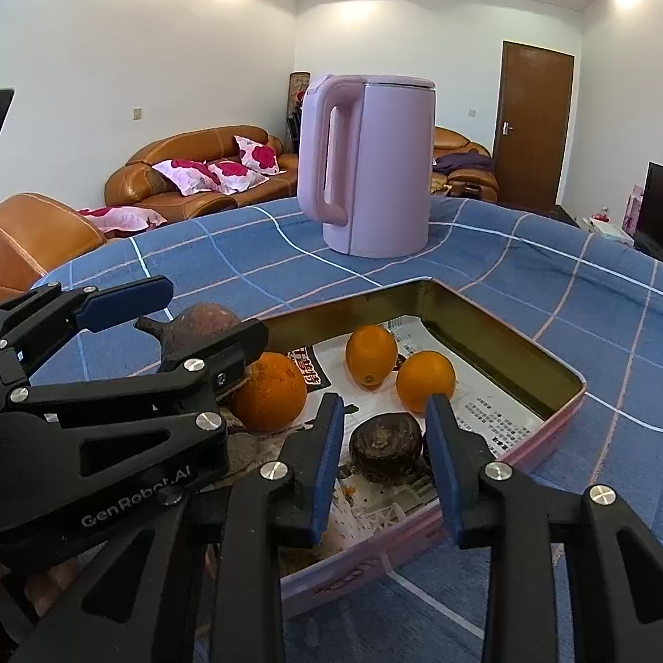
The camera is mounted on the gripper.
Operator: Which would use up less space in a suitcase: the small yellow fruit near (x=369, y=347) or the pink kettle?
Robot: the small yellow fruit
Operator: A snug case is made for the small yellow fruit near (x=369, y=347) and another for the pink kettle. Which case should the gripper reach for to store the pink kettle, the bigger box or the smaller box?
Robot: the bigger box
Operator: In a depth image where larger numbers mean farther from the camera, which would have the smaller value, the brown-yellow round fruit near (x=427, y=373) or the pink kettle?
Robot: the brown-yellow round fruit
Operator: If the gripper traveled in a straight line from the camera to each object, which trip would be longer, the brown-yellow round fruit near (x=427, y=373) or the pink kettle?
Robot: the pink kettle
